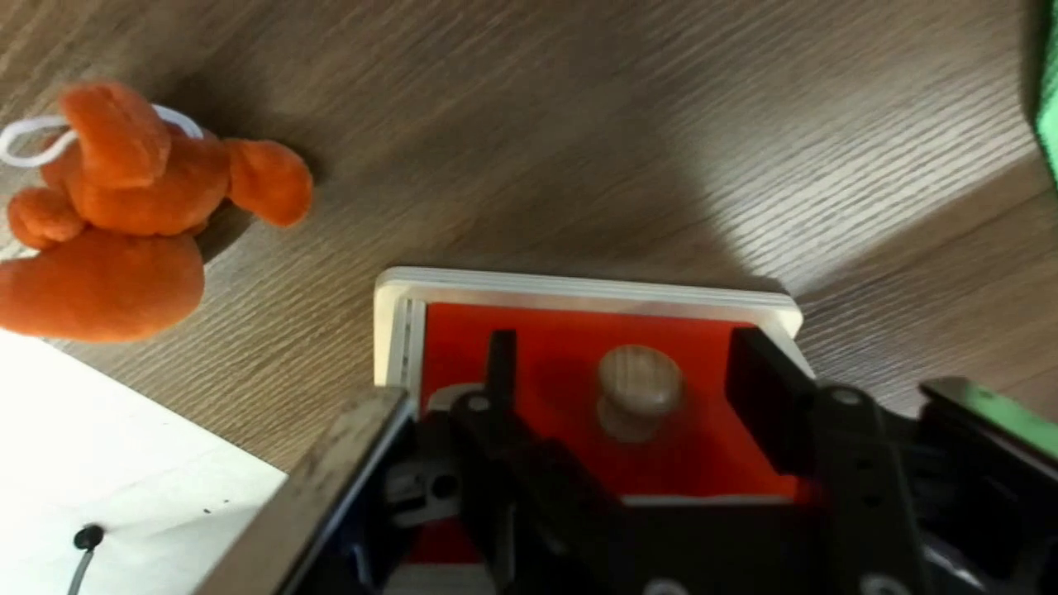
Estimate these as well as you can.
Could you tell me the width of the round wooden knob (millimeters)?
22mm
